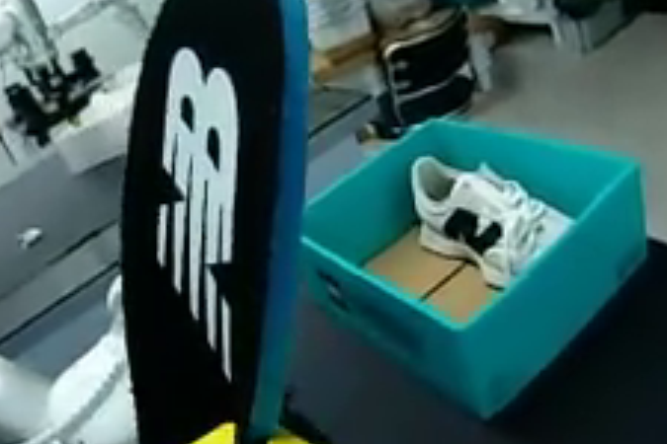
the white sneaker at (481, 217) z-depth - 73.9cm
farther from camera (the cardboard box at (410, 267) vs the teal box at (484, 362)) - The cardboard box
